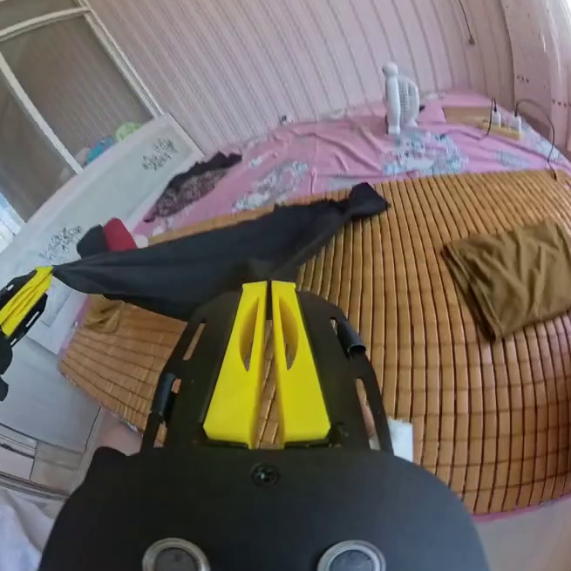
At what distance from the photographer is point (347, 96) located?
1.407 m

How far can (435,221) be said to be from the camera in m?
0.557

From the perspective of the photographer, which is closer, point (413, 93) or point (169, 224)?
point (413, 93)

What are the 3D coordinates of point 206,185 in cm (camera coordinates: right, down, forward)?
(-47.0, -60.1, 133.6)

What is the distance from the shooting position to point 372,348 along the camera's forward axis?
1.405 ft

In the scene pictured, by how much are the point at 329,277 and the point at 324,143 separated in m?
0.914

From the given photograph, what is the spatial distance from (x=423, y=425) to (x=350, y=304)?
277 mm

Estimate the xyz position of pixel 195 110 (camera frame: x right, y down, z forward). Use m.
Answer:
(-0.737, -1.485, 1.659)

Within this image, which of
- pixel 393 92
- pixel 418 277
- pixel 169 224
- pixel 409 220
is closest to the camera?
pixel 418 277

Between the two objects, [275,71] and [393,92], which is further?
[275,71]

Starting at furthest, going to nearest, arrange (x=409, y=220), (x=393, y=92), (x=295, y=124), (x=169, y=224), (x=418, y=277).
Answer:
(x=295, y=124) → (x=169, y=224) → (x=393, y=92) → (x=409, y=220) → (x=418, y=277)

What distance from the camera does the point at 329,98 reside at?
1450 mm

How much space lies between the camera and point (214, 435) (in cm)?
5.6

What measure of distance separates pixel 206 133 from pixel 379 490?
238.1 cm

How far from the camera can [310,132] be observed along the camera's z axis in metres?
1.326

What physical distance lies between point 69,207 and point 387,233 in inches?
65.69

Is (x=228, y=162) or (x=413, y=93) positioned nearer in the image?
(x=413, y=93)

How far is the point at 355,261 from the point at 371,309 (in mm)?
143

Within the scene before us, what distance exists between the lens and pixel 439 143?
0.774m

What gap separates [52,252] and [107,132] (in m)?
1.119

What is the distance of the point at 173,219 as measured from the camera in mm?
1277

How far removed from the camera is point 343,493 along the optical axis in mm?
41

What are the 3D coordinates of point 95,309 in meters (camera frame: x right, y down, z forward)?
(-0.823, 0.106, 0.859)
